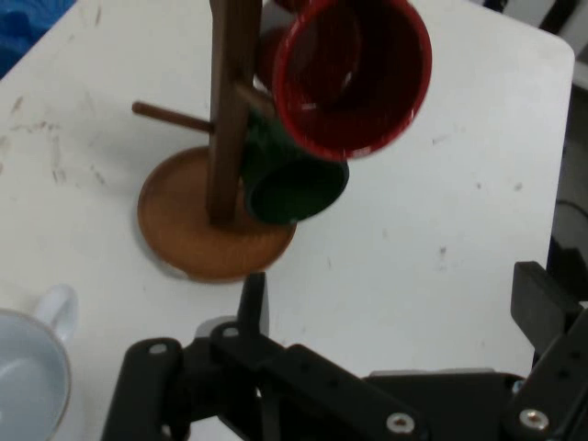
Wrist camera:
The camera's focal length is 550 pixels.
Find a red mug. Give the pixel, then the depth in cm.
(x=354, y=78), 37 cm
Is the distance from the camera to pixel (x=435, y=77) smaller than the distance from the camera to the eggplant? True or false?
no eggplant in view
